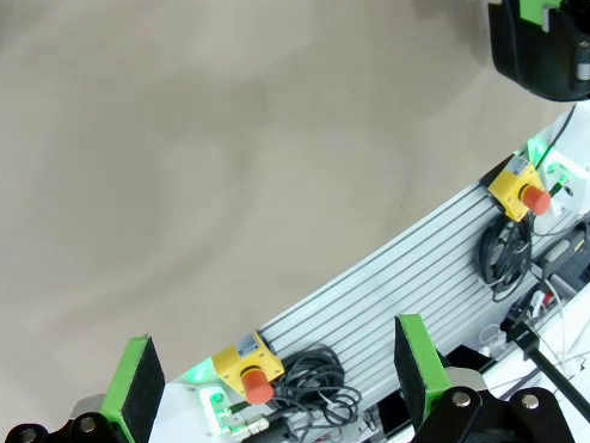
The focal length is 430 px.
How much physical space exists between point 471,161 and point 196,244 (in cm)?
28.4

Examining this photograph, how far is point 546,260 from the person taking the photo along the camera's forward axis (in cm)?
80.7

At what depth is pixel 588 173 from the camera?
588 millimetres

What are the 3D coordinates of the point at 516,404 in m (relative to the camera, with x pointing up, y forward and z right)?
(-0.044, 0.089, 0.054)

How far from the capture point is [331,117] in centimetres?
33.5

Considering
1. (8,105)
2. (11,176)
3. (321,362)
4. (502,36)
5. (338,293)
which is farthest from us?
(321,362)

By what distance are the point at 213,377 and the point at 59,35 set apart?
0.527 m

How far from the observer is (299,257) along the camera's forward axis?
39.4 centimetres

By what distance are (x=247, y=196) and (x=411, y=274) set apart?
42.8cm

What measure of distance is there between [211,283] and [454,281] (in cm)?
52.3

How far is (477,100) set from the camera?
0.385 meters

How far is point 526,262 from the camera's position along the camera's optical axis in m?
0.768

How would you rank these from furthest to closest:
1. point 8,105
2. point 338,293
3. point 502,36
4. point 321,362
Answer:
point 321,362 > point 338,293 > point 502,36 > point 8,105

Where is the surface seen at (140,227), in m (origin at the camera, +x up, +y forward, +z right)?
(-0.005, 0.319, -0.118)

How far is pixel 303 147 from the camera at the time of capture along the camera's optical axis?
340 millimetres

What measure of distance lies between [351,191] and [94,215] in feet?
0.707

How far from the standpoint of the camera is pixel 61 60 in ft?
0.779

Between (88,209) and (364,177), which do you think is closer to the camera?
(88,209)

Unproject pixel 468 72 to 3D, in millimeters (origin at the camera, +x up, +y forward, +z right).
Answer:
(137, 365, 162)

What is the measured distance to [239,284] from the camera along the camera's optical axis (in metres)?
0.384

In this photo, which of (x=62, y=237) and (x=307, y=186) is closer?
(x=62, y=237)

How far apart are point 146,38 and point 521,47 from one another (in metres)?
0.265

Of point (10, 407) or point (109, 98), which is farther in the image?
point (10, 407)
